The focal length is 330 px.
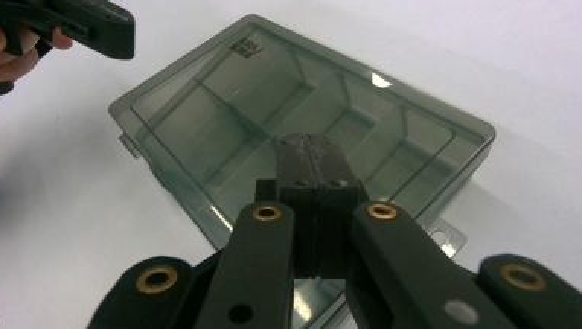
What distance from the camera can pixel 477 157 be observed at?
0.527 ft

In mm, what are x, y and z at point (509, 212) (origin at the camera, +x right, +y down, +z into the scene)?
(119, 26, 183)

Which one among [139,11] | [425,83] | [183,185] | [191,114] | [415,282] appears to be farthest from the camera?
[139,11]

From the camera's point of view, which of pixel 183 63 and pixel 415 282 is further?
pixel 183 63

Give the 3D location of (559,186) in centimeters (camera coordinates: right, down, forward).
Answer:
(14.4, 1.2, 18.1)

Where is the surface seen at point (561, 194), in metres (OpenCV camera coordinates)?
(0.143, 0.016, 0.179)

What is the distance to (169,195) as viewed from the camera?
26.4 centimetres

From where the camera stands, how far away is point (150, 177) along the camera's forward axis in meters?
0.281

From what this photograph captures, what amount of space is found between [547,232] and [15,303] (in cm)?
38.1

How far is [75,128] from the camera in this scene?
13.77 inches

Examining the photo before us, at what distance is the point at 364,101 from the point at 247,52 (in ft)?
0.320

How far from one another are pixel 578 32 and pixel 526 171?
10.6cm

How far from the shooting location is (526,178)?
0.188 metres

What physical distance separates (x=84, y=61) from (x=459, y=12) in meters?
0.420

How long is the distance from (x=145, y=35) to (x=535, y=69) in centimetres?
38.5

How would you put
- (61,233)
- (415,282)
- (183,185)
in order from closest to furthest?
(415,282) → (183,185) → (61,233)

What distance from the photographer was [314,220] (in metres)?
0.086

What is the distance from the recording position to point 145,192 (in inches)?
10.79

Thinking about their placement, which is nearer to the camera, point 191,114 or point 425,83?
point 425,83

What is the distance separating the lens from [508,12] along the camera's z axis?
24.2 centimetres

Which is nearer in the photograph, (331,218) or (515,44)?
(331,218)

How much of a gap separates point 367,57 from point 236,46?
104 millimetres

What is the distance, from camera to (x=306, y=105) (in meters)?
0.214
